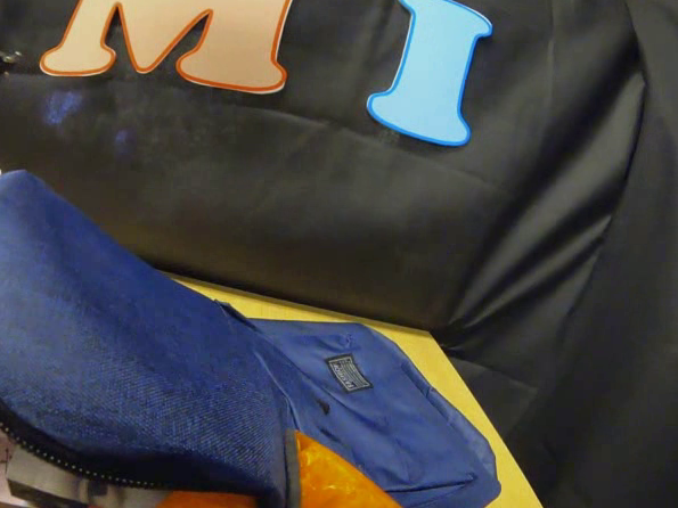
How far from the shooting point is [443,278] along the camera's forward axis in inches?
24.02

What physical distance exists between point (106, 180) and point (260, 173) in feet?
0.791

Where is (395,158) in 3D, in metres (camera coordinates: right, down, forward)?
(0.088, -0.161, 0.528)

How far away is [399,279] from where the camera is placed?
0.598 m

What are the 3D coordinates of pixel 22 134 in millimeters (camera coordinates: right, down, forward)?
(-486, -234, 386)

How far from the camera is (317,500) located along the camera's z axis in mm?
88

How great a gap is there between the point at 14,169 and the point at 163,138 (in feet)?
0.922

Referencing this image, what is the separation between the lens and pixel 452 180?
0.551 m

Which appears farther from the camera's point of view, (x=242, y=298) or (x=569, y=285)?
(x=569, y=285)

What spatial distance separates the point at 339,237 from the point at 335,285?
0.295 ft

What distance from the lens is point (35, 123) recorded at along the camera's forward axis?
38.8cm

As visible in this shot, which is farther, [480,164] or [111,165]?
[480,164]

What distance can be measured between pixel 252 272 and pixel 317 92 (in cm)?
32.4

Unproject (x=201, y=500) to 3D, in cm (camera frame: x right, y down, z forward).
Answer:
(-3.8, 8.3, 7.9)

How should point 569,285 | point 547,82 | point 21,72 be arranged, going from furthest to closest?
point 569,285
point 547,82
point 21,72

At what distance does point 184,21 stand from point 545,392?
1020 millimetres

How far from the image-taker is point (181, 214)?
50.4 centimetres

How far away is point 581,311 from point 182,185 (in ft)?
2.623

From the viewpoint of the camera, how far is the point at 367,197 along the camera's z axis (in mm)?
542

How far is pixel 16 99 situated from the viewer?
34.8cm

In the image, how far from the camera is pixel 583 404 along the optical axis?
57.1 cm

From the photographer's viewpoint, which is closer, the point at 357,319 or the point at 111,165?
the point at 111,165

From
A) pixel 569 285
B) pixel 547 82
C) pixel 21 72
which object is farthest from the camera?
pixel 569 285
